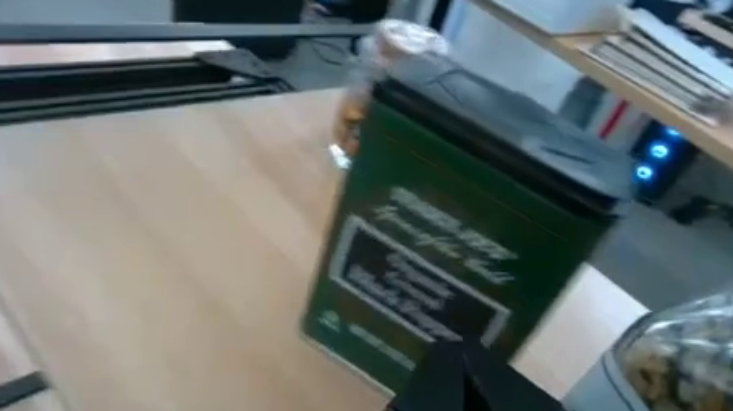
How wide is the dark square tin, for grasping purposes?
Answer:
Roughly 0.055 meters.
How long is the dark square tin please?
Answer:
Roughly 0.085 meters.
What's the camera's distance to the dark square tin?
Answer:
Roughly 0.120 meters.
